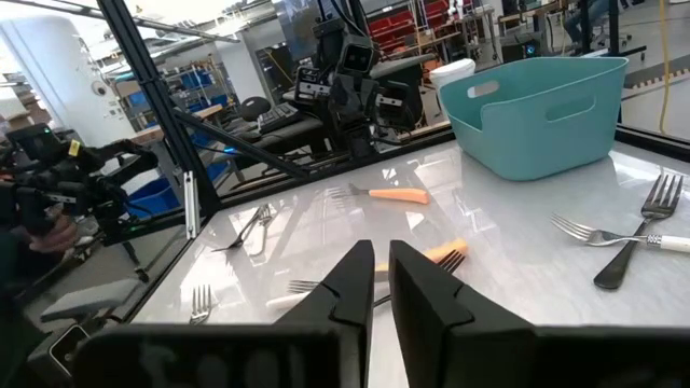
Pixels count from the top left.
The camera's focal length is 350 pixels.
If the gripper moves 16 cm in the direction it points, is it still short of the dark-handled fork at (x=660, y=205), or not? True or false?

True

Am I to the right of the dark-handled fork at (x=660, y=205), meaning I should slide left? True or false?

False

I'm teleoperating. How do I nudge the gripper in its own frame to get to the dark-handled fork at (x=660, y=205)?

29.9 cm right, 7.5 cm down and 22.5 cm forward

